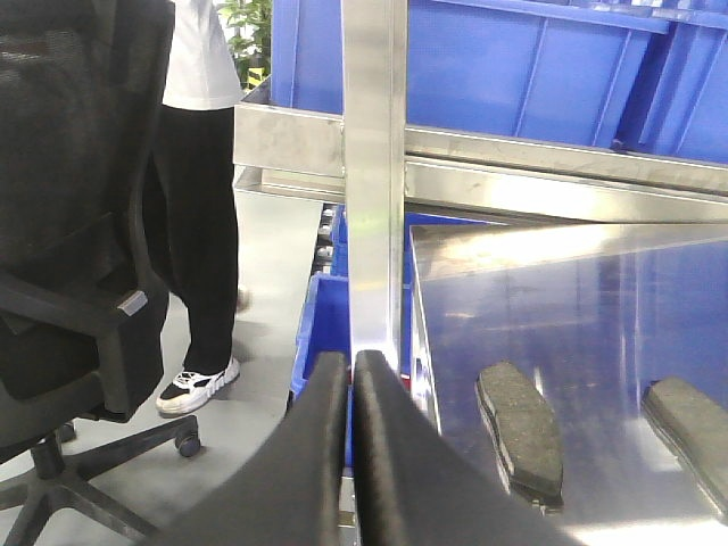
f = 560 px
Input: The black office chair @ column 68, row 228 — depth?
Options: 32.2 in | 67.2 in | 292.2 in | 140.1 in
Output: 32.2 in
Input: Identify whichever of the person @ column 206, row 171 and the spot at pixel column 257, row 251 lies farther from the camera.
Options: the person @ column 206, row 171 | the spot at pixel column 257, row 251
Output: the spot at pixel column 257, row 251
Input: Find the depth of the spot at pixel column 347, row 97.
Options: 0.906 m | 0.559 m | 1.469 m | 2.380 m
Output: 0.559 m
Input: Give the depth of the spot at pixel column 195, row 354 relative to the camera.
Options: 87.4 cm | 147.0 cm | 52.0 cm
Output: 147.0 cm
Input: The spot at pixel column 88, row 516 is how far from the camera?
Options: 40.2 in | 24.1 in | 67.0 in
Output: 40.2 in
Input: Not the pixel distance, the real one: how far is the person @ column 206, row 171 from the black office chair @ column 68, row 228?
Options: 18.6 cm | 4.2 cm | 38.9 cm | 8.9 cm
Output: 38.9 cm
